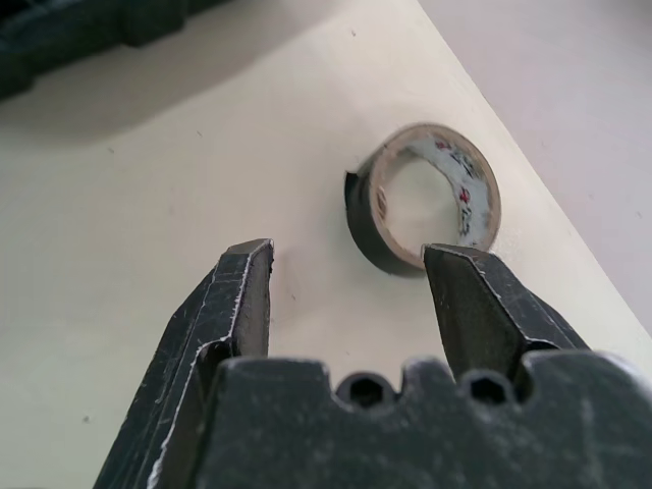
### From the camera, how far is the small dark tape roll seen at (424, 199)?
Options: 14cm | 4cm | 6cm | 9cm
14cm

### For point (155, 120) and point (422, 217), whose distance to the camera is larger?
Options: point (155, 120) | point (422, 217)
point (422, 217)

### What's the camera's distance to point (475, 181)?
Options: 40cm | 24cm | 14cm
14cm

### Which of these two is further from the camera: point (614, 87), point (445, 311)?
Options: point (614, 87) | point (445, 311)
point (614, 87)

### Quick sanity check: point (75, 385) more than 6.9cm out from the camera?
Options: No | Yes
Yes

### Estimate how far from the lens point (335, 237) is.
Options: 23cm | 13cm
13cm

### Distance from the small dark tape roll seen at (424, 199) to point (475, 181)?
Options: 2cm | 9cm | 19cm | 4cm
2cm

